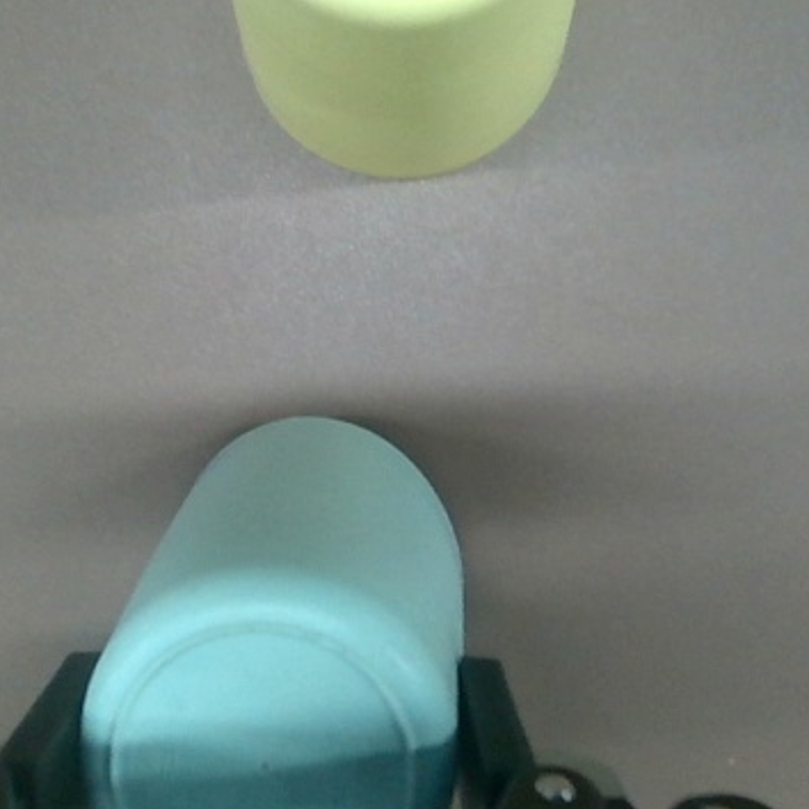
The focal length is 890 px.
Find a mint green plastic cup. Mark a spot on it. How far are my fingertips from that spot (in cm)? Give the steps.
Where the fingertips would meet: pixel (290, 702), depth ≈ 16.4 cm
Mint green plastic cup: pixel (268, 707), depth ≈ 12.5 cm
Ahead = object depth - fingertip depth = 12.5 - 16.4 = -3.9 cm
Right of the fingertips ≈ -0.1 cm
Down from the fingertips ≈ -1.3 cm
Distance = √(ahead² + right² + down²) = √((-3.9)² + (-0.1)² + (-1.3)²) = 4.1 cm
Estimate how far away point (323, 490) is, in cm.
16.9
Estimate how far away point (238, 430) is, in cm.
21.2
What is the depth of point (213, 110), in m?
0.21
